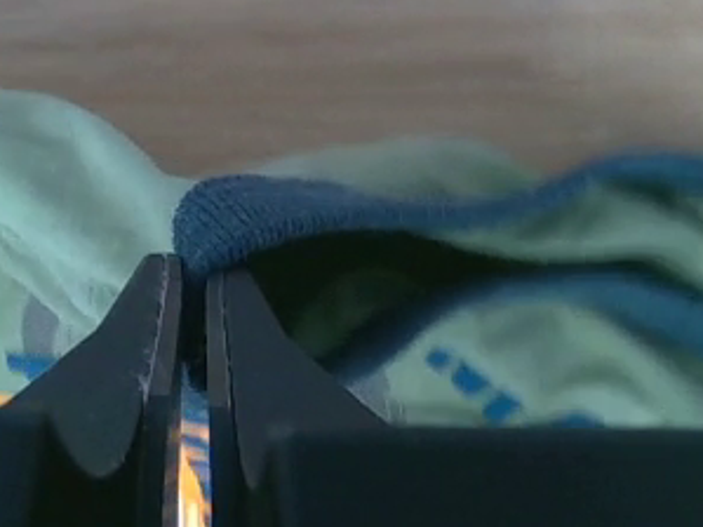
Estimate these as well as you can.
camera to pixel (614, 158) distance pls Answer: 0.237 m
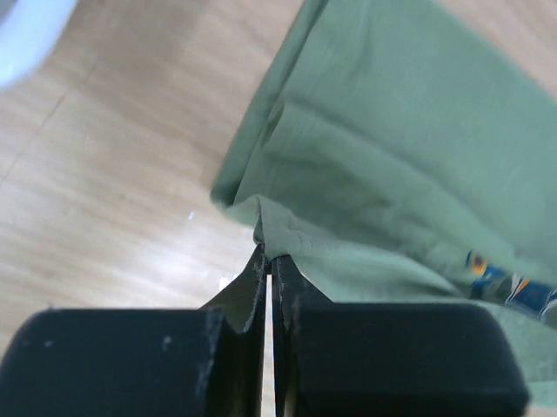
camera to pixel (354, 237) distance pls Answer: 0.280 m
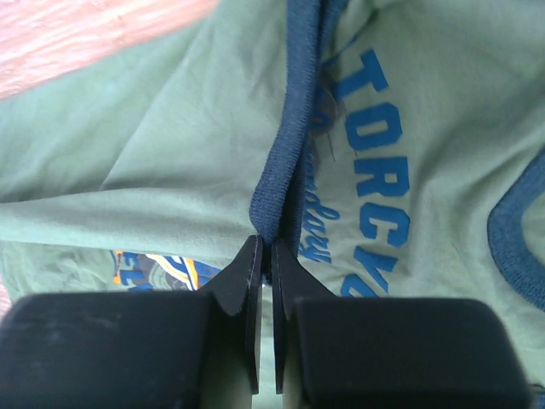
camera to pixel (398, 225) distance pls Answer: 0.168 m
